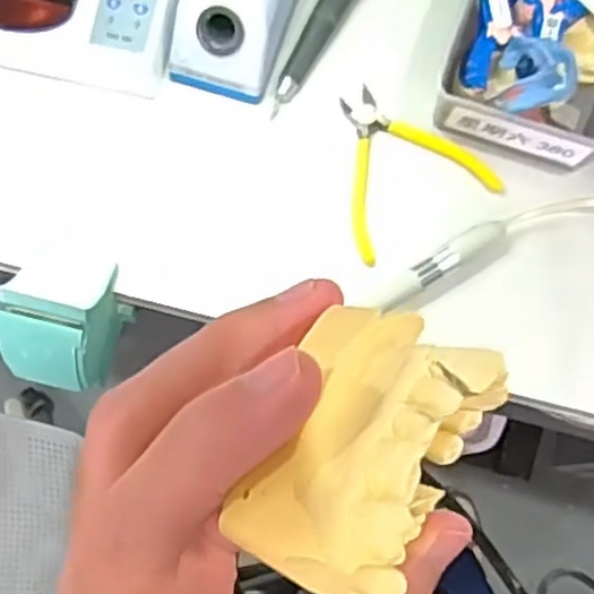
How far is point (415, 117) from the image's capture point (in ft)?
2.35

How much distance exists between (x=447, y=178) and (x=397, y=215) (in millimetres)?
54

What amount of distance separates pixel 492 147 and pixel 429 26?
124 mm

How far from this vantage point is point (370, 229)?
0.69 m

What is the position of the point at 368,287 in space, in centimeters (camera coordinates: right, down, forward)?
(5.7, -0.4, 67.6)

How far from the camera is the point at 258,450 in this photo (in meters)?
0.12

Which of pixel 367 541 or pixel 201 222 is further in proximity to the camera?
pixel 201 222

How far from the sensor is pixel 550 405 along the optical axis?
697mm

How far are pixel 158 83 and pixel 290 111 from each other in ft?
0.38

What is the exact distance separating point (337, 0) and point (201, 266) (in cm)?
25.3

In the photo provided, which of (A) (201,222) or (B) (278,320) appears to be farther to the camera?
(A) (201,222)

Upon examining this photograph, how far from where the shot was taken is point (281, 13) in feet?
2.28

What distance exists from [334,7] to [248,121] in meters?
0.12

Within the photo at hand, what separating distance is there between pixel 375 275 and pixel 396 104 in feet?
0.50

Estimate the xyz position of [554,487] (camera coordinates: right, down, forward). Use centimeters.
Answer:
(47.1, 36.1, 148.4)

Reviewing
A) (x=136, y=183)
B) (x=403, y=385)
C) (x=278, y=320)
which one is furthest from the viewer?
(x=136, y=183)

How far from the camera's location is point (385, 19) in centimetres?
73.9

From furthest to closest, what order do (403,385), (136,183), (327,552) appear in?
(136,183) → (403,385) → (327,552)

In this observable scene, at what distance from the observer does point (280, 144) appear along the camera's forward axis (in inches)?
27.84

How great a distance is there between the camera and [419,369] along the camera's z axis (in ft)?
0.47

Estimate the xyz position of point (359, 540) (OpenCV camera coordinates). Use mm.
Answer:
(10, 39, 122)

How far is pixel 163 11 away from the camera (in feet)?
2.20

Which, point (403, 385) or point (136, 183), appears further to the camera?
point (136, 183)
